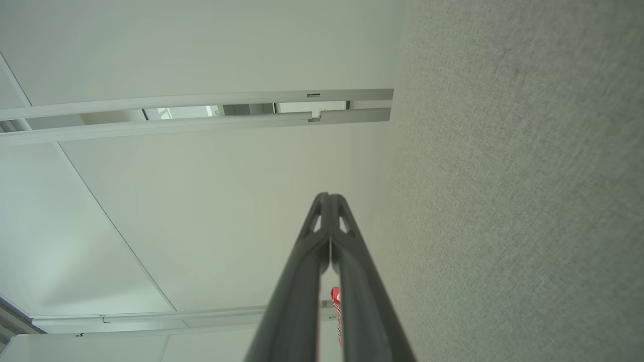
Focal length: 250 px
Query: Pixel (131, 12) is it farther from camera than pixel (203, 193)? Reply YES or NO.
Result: NO.
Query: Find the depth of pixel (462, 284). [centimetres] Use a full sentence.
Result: In camera coordinates, pixel (462, 284) has a depth of 21.4cm.
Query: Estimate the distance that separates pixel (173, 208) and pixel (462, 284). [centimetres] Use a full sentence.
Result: Pixel (462, 284) lies at a distance from pixel (173, 208) of about 91.3cm.
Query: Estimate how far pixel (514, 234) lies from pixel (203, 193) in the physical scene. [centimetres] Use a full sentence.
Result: The real-world distance between pixel (203, 193) and pixel (514, 234) is approximately 86.4cm.
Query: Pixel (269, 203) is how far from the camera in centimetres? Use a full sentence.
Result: The scene depth at pixel (269, 203) is 88.2cm.
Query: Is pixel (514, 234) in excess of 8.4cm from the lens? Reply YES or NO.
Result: YES.
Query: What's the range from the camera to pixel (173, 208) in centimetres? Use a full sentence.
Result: The scene depth at pixel (173, 208) is 86.2cm.
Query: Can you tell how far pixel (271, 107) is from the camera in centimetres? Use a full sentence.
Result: The camera sees pixel (271, 107) at a depth of 71.4cm.
